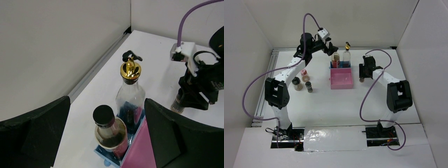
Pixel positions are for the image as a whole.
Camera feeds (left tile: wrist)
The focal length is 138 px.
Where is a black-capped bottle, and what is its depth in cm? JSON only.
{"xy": [106, 130], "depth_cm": 22.1}
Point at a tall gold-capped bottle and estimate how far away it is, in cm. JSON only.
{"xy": [130, 91], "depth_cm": 26.6}
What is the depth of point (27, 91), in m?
0.40
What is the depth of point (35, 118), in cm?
8.6
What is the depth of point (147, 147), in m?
0.40
